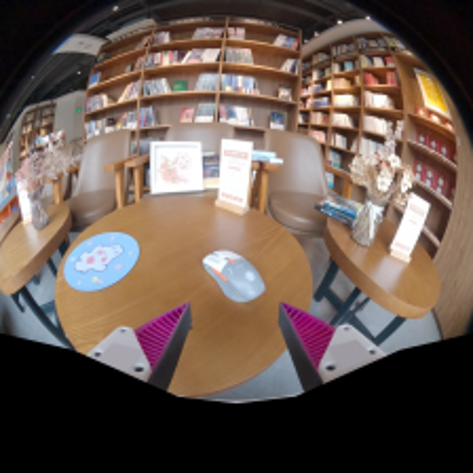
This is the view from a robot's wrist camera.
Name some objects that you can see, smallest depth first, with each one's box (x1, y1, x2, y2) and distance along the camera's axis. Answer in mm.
- gray computer mouse: [203, 251, 266, 302]; 294 mm
- round blue mouse pad: [63, 232, 139, 291]; 327 mm
- glass vase: [351, 194, 389, 247]; 444 mm
- white sign with wooden base: [215, 139, 253, 215]; 517 mm
- white framed picture: [150, 141, 203, 194]; 901 mm
- brown leather chair: [65, 129, 131, 232]; 972 mm
- brown leather chair: [125, 122, 234, 203]; 1026 mm
- brown leather chair: [264, 129, 327, 236]; 1150 mm
- book: [173, 80, 188, 93]; 1465 mm
- book: [279, 84, 291, 101]; 1512 mm
- book: [194, 103, 215, 122]; 1583 mm
- book: [179, 108, 194, 122]; 1740 mm
- book: [270, 112, 285, 131]; 1755 mm

